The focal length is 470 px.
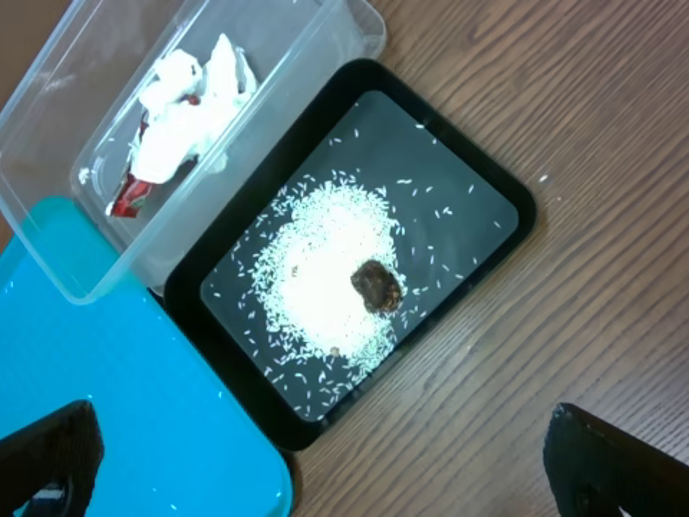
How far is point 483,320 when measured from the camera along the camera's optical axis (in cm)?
35.9

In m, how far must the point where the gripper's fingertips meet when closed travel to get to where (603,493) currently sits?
0.051

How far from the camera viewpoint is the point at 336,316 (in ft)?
1.279

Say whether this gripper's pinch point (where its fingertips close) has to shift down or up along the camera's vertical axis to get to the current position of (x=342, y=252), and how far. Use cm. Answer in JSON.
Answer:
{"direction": "up", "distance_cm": 4.0}

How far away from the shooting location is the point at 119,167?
45.8 centimetres

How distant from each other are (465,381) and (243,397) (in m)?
0.189

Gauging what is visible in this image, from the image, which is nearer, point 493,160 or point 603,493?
point 603,493

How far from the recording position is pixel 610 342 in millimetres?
334

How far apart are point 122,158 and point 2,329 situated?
0.254 meters

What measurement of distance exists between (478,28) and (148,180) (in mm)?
303

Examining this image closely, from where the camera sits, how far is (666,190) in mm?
325

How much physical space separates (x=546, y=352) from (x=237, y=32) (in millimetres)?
378

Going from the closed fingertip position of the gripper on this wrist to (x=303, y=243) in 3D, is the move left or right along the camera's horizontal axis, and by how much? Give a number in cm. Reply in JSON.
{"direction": "left", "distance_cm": 3.1}

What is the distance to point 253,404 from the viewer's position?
0.405 meters

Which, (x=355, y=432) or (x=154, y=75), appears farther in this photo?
(x=154, y=75)

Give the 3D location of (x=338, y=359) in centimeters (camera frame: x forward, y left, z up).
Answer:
(39.0, 0.6, -8.4)

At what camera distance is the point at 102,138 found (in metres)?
0.463

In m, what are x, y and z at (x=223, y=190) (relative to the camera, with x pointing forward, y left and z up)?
(0.360, 0.095, 0.053)

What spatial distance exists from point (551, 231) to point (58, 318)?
488mm

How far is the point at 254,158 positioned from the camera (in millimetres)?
360

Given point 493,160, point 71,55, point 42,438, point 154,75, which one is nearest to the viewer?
point 42,438

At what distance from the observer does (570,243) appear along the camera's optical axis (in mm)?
342

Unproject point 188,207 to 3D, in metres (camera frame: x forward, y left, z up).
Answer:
(0.347, 0.118, 0.039)

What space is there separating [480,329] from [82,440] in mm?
314

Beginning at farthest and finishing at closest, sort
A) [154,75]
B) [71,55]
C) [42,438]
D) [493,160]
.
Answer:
[154,75]
[71,55]
[493,160]
[42,438]

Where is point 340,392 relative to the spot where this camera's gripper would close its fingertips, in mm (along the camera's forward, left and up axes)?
(295, -2, -77)

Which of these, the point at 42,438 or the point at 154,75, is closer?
the point at 42,438
